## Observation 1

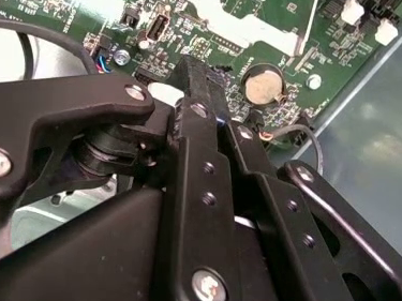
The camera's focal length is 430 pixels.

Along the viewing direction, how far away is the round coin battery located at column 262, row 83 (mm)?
about 218mm
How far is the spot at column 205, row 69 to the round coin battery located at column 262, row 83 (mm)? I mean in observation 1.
about 64mm
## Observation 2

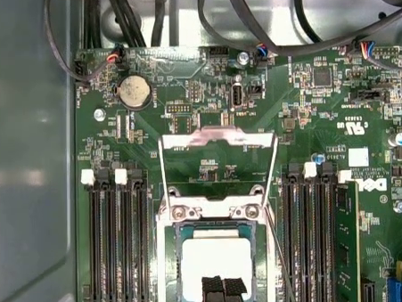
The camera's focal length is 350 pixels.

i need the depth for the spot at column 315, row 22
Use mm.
about 246mm
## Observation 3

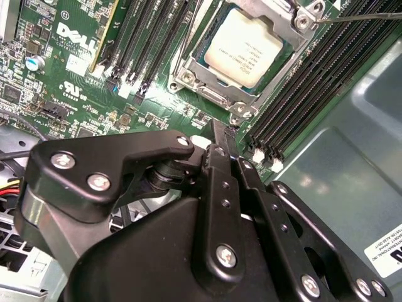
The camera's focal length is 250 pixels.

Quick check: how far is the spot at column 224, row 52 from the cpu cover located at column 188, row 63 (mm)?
about 25mm
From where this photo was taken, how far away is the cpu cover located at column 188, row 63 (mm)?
about 171mm
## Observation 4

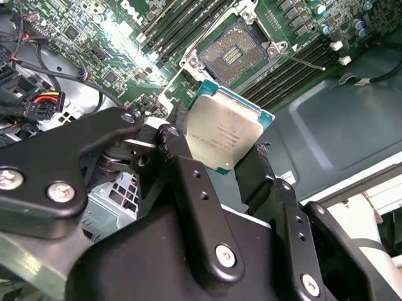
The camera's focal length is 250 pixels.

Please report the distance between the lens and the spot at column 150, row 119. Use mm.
about 124mm
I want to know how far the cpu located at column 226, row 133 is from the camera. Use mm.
about 143mm
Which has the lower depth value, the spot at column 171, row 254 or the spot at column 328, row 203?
the spot at column 171, row 254
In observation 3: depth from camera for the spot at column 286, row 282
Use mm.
about 67mm
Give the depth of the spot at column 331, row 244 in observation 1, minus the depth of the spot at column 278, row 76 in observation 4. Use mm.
-172mm
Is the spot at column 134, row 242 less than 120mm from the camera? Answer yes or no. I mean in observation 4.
yes
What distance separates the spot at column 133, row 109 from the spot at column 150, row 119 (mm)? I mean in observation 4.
about 201mm
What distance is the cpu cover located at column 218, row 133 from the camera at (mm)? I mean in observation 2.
about 229mm
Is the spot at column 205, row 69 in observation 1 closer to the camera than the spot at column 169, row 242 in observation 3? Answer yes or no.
no
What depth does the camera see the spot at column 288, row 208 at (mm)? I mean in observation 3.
about 109mm
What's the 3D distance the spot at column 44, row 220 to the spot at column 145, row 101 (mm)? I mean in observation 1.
about 76mm
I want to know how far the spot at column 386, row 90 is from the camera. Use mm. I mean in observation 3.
about 170mm
